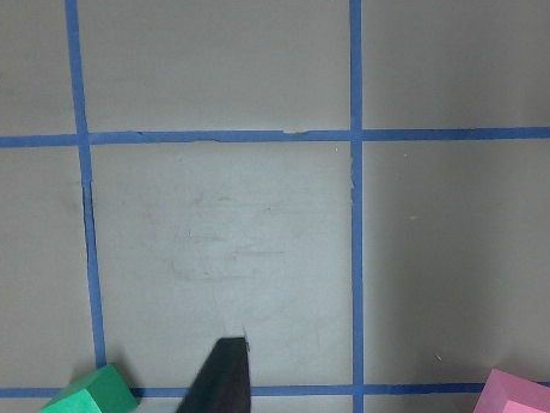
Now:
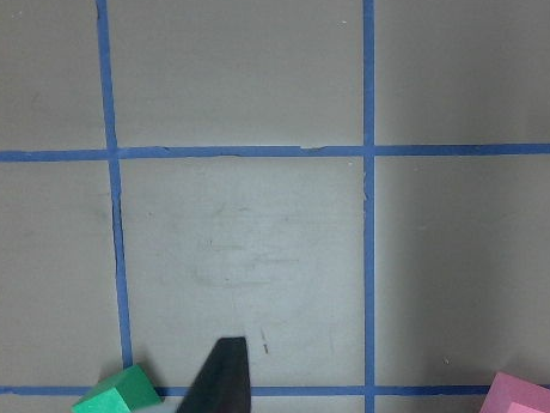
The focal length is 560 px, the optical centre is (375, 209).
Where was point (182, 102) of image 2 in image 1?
[157, 84]
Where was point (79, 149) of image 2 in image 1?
[47, 134]
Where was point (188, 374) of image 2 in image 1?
[167, 374]
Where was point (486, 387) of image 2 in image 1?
[480, 385]
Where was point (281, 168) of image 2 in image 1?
[263, 154]
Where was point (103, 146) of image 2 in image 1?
[72, 131]
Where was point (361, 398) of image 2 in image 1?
[349, 397]
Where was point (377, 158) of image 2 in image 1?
[365, 143]
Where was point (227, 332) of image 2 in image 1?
[207, 329]
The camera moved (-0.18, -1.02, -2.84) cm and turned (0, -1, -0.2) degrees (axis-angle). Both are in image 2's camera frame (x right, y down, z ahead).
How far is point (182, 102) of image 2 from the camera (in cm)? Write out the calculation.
Same point in image 1: (157, 84)
Lens distortion: small
Without the rotation = (157, 84) rotated by (0, 1, 0.2) degrees = (169, 84)
Shift in y = 84 - 102 = -18 px
Pixels from centre = 84 - 209 = -125 px
Depth = (focal length * move down - pixels from centre * move ahead) / shift = (560 * (-1.02) - (-125) * (-2.84)) / (-18) = (-571.2 - 355) / (-18) = -926.2 / (-18) = 51.5 cm
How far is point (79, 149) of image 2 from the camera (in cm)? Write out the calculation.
Same point in image 1: (47, 134)
Lens distortion: small
Without the rotation = (47, 134) rotated by (0, 1, 0.2) degrees = (60, 134)
Shift in x = 60 - 79 = -19 px
Pixels from centre = 60 - 375 = -315 px
Depth = (focal length * move right - pixels from centre * move ahead) / shift = (560 * (-0.18) - (-315) * (-2.84)) / (-19) = (-100.8 - 894.6) / (-19) = -995.4 / (-19) = 52.4 cm
